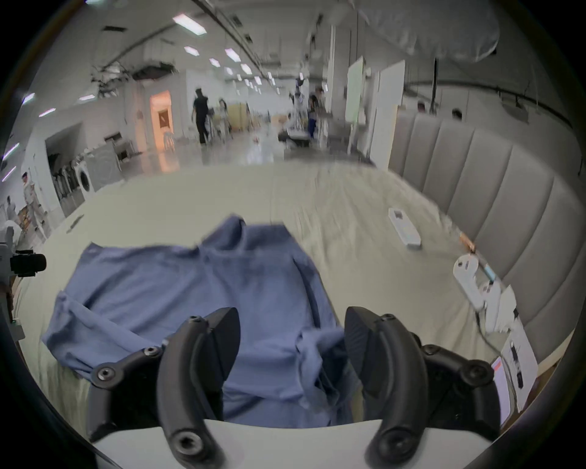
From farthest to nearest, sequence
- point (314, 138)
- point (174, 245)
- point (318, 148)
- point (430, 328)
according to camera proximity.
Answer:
1. point (314, 138)
2. point (318, 148)
3. point (174, 245)
4. point (430, 328)

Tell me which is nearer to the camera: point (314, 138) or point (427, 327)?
point (427, 327)

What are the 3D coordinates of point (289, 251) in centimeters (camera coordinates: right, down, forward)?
(-0.7, 3.1, 31.2)

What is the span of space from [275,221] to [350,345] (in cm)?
33.8

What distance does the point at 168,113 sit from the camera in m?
4.42

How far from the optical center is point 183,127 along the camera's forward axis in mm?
4856

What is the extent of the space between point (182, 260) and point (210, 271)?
0.07 metres

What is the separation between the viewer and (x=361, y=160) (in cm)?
301.0

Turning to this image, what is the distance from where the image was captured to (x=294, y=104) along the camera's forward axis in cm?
293.7

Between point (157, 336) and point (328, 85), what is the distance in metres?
6.14

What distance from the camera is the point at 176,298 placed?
22.9cm

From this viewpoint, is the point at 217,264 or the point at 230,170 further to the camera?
the point at 230,170

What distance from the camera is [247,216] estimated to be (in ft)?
1.36

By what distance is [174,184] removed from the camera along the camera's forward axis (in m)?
0.60

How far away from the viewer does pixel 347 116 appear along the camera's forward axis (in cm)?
328.8

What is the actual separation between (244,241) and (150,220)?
1.136 ft

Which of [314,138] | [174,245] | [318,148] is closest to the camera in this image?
[174,245]

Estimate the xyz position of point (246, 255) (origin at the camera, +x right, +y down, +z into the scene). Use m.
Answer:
(-0.075, 0.033, 0.268)

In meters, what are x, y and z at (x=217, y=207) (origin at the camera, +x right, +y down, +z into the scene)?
(-0.209, -0.076, 0.448)

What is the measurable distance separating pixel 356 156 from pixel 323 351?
3.72 meters

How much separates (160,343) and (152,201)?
53.2 centimetres

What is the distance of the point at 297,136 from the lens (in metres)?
3.28

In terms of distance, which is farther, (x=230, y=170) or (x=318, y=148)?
(x=318, y=148)
